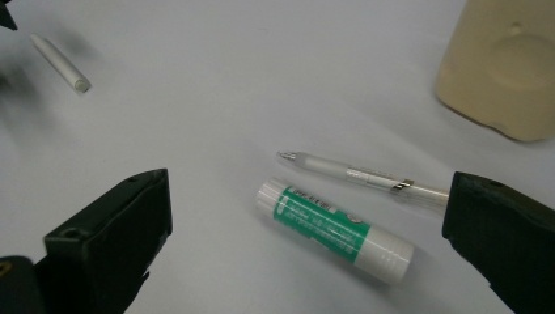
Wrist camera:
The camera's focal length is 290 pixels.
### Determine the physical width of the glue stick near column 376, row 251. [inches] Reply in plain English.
The physical width of the glue stick near column 376, row 251 comes out to 0.9 in.

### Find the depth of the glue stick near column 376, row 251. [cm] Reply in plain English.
In camera coordinates, the glue stick near column 376, row 251 has a depth of 15.6 cm.

